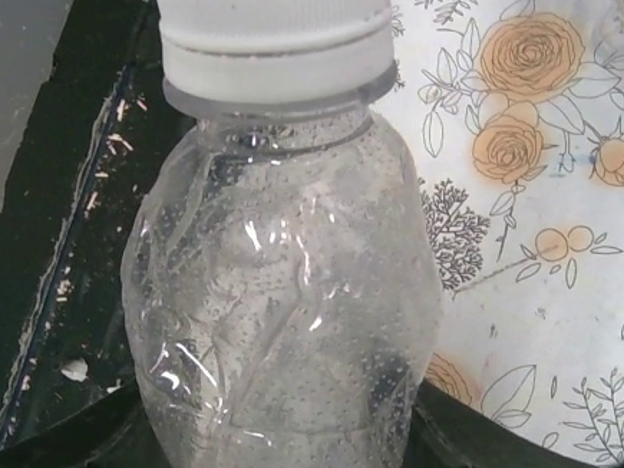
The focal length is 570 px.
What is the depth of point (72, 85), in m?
0.317
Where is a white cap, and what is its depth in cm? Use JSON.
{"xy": [277, 13], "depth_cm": 6.5}
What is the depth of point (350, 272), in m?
0.078
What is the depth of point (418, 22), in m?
0.249
